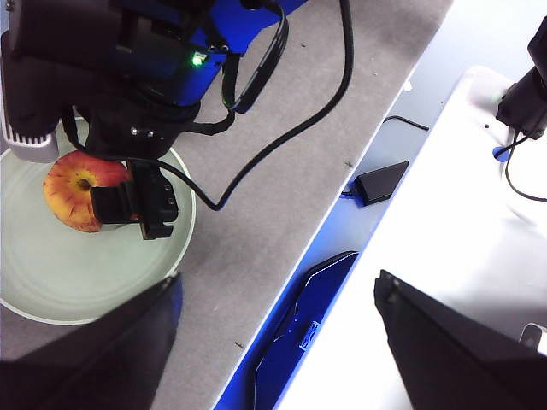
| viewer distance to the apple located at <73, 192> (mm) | 331 |
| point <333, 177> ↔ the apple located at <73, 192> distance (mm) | 251 |
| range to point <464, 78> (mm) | 465 |
